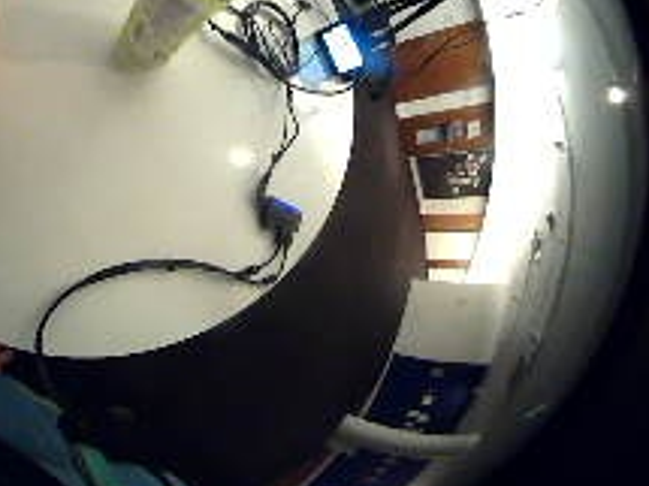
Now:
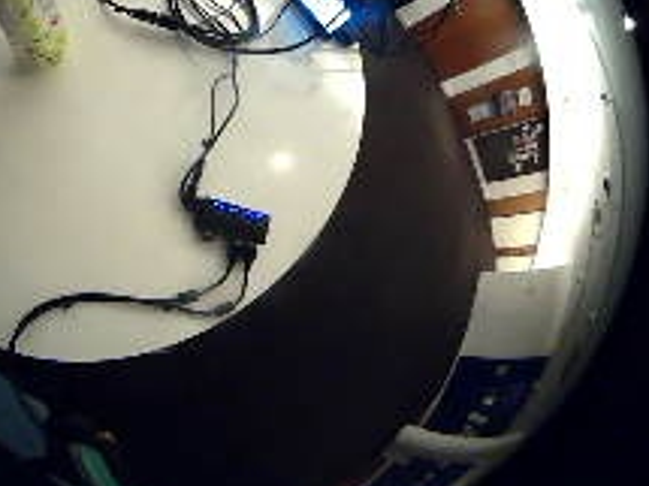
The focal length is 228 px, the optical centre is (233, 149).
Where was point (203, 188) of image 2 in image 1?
[269, 189]
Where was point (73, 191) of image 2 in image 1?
[182, 189]
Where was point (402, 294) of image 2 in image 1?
[344, 288]
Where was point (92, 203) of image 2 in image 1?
[195, 199]
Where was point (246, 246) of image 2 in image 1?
[288, 234]
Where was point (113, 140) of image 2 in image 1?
[211, 147]
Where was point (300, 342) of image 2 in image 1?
[258, 324]
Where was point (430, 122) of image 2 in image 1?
[381, 142]
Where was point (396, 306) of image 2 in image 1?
[338, 299]
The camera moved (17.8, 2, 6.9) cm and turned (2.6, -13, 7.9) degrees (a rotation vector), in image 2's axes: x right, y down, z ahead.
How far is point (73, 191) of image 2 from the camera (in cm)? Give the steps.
Same point in image 1: (182, 189)
Lens distortion: too large to triangulate
Depth ≈ 21.0 cm
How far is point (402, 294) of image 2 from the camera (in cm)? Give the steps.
Same point in image 1: (344, 288)
Lens distortion: too large to triangulate
Depth ≈ 117.1 cm
